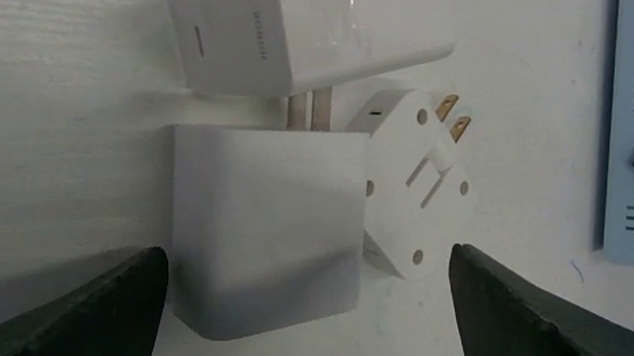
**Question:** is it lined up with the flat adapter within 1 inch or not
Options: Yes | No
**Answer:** No

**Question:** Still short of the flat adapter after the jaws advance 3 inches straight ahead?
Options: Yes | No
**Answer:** No

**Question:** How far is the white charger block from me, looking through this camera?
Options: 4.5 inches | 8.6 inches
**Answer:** 4.5 inches

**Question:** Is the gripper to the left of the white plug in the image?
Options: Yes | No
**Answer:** No

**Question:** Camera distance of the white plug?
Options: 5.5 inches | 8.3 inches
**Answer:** 5.5 inches

